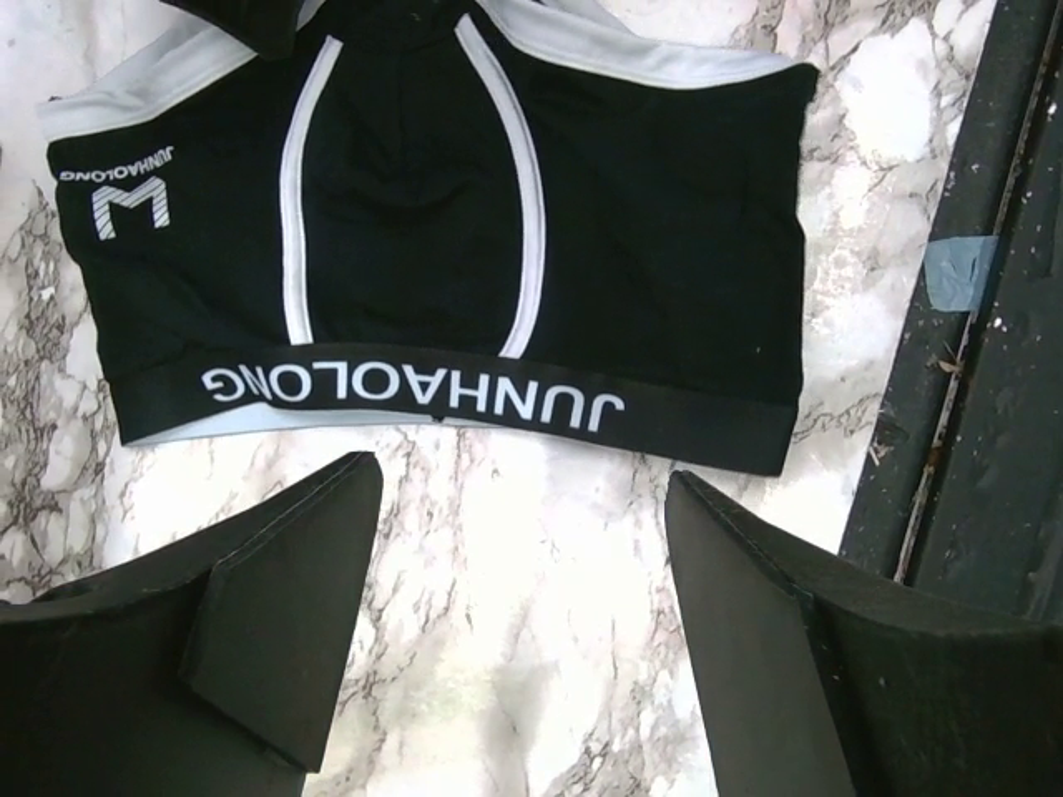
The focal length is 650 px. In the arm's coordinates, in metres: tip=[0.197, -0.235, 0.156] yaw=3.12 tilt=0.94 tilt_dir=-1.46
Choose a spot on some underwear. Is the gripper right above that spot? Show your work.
Underwear: at (510, 215)
Going straight down, the gripper lands at: (576, 464)
Error right in the picture ≈ -0.026 m
Error up in the picture ≈ 0.108 m
Picture right, in the arm's axes = (cos(yaw), sin(yaw)) = (cos(3.12), sin(3.12)) = (-1.000, 0.022)
Picture up, in the arm's axes = (-sin(yaw), cos(yaw)) = (-0.022, -1.000)
Move = error right × picture right + error up × picture up = -0.026 × (-1.000, 0.022) + 0.108 × (-0.022, -1.000) = (0.024, -0.109) m
Goal = tip + move = (0.197, -0.235) + (0.024, -0.109) = (0.221, -0.344) m
Length of the move = √(0.024² + (-0.109)²) = 0.112 m
Lined up (within 0.02 m)? 0.112 ≥ 0.02, so no
